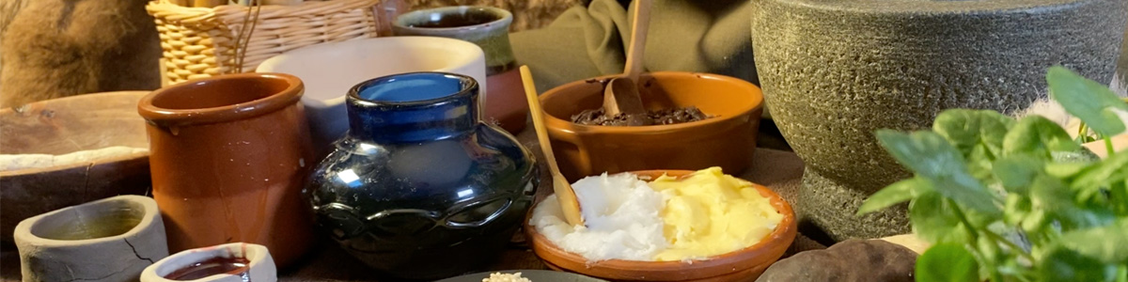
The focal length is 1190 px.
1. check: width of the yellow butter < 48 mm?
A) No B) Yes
A
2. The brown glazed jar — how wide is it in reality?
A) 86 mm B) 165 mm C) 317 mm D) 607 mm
A
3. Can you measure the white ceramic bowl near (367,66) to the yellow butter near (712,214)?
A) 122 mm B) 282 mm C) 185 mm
B
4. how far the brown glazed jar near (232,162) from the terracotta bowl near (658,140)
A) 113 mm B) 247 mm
B
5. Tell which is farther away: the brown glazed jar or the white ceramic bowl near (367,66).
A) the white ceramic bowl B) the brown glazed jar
A
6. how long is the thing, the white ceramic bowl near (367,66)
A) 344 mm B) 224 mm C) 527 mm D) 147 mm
D
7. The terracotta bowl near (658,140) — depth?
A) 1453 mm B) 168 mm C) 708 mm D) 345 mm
C
